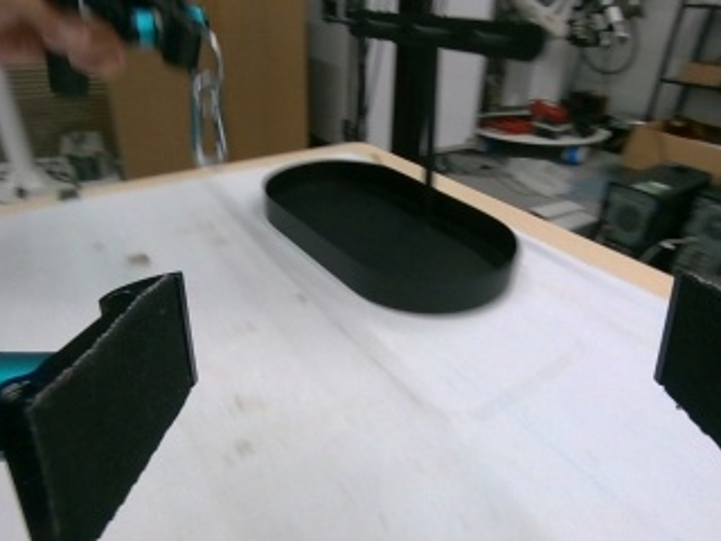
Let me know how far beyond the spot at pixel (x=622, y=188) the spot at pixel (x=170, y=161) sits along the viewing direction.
60.7 centimetres

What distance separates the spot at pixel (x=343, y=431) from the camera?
27.2 centimetres

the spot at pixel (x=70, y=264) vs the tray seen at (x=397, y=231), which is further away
the tray seen at (x=397, y=231)

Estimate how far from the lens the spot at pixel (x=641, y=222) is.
143.2 centimetres

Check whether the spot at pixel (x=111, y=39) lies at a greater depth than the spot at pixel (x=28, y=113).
no

